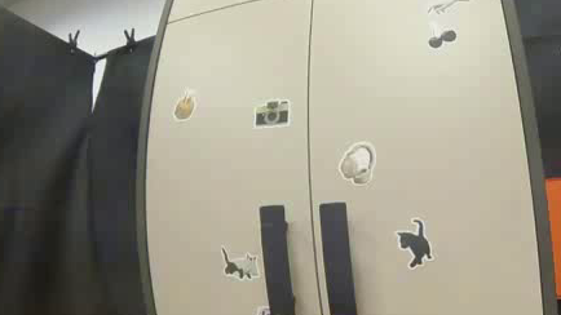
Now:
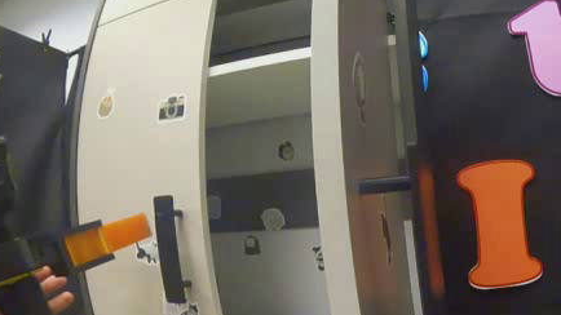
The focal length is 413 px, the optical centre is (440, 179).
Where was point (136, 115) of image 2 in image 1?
[224, 119]
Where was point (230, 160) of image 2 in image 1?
hidden
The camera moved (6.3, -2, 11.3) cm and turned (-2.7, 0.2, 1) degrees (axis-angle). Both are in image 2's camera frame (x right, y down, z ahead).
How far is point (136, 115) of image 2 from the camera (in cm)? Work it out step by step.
Same point in image 1: (224, 119)
Lens distortion: too large to triangulate
Depth ≈ 35.5 cm
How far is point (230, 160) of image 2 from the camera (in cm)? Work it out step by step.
Same point in image 1: hidden, so can't triangulate
Depth ≈ 53.7 cm
